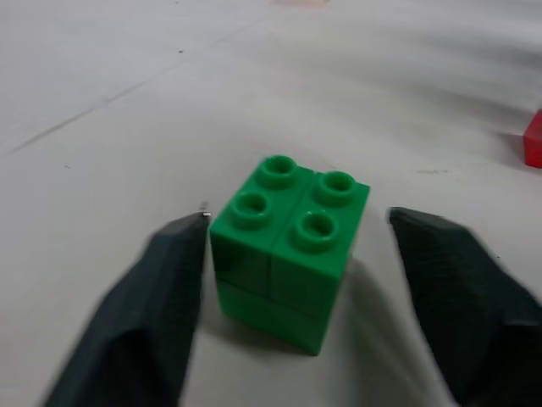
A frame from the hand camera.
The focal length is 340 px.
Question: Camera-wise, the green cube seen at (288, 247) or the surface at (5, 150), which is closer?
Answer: The nearer one is the green cube seen at (288, 247).

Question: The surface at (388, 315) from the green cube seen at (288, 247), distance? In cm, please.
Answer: 4.6 cm or so.

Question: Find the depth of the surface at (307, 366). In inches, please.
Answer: I'd estimate 3.6 in.

